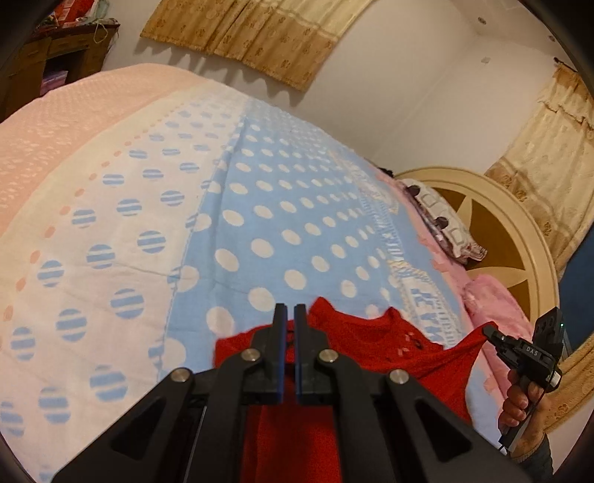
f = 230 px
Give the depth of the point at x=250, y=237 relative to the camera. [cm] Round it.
28 cm, roughly.

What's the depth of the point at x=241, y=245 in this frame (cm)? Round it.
Maybe 26 cm.

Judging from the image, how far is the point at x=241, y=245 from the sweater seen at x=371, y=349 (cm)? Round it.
Just about 21 cm.

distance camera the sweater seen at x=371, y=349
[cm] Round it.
The sweater seen at x=371, y=349 sits about 26 cm away.

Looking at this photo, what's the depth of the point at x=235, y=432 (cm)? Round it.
4 cm or so.

